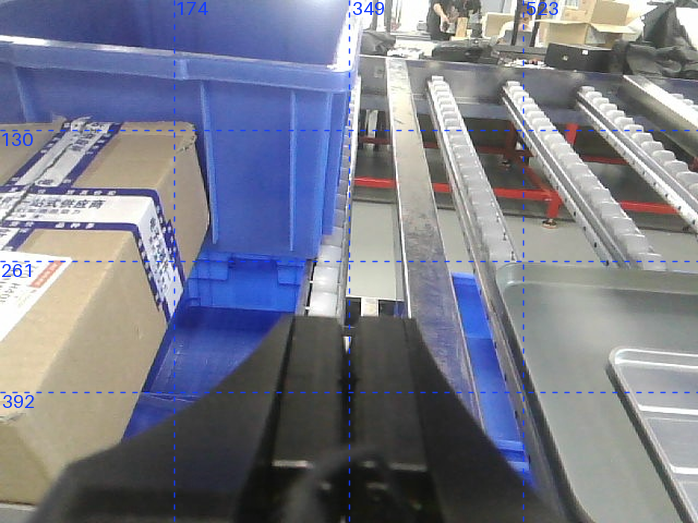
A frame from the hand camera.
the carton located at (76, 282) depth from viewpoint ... 23.7 cm.
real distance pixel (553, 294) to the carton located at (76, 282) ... 35.9 cm.
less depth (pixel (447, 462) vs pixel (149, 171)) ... Pixel (447, 462).
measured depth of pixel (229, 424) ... 7.4 cm.
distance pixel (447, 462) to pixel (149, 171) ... 27.0 cm.
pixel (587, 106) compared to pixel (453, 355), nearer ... Pixel (453, 355).
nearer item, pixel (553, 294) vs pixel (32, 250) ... Pixel (32, 250).
